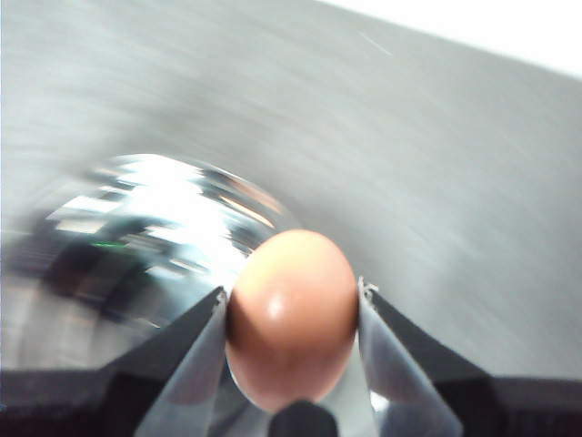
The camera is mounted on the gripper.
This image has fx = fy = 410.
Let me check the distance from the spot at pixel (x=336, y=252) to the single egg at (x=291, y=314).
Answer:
1.2 inches
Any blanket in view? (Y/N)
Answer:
N
